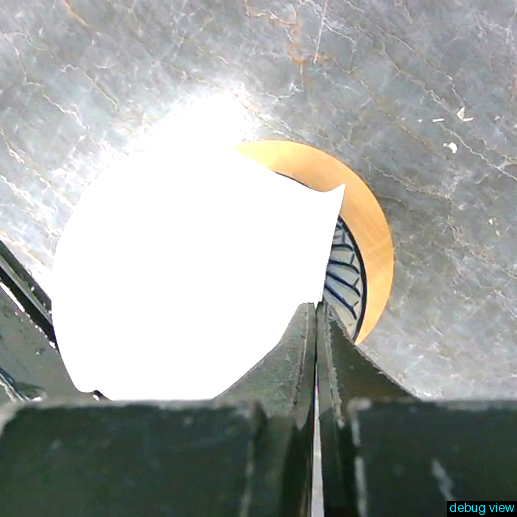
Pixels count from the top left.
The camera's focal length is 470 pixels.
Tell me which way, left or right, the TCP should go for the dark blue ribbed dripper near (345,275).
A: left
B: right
B
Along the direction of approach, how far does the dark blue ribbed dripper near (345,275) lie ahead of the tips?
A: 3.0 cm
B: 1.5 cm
A
